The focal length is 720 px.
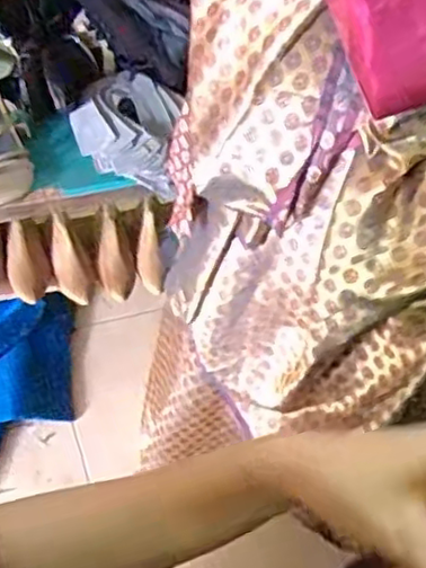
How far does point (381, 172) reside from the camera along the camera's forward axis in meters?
0.681

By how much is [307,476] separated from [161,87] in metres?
0.855

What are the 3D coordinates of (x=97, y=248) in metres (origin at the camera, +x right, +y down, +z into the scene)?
(-0.220, -0.067, 1.371)

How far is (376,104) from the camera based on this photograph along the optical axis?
0.620m

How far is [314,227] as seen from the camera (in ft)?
2.509

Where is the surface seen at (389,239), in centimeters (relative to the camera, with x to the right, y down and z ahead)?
(16.8, -4.2, 70.5)

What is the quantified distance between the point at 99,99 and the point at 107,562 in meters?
0.745

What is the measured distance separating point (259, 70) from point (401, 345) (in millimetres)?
306

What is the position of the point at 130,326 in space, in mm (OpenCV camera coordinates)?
(-185, 95, 1597)

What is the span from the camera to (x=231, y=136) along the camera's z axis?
0.733 metres

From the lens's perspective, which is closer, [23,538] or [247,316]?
[23,538]

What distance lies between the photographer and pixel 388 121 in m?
0.642

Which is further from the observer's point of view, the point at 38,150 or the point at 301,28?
the point at 38,150

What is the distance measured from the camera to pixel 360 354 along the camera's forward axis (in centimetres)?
82.0

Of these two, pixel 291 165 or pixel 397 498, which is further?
pixel 291 165

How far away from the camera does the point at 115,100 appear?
1.039 meters

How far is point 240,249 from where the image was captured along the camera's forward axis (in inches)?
32.88

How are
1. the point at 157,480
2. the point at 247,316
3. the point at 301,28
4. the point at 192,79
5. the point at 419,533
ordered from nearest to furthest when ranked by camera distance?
the point at 419,533 < the point at 157,480 < the point at 301,28 < the point at 192,79 < the point at 247,316

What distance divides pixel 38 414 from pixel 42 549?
1052 mm

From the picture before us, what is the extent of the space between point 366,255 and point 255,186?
0.431 feet

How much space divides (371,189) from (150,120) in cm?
47.4

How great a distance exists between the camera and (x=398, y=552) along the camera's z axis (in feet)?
1.009

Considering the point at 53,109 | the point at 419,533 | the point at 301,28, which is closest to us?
the point at 419,533
